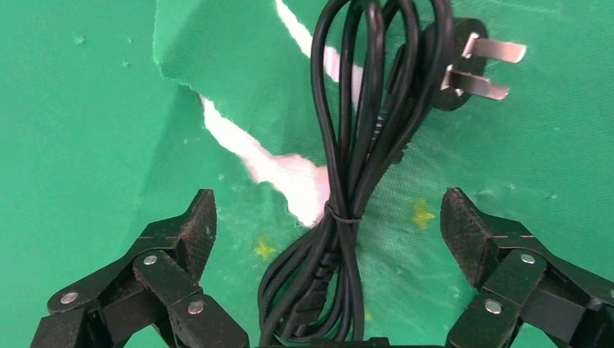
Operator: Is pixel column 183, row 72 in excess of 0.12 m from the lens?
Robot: yes
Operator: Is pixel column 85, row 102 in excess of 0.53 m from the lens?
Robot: no
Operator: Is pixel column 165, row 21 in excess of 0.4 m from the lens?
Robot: no
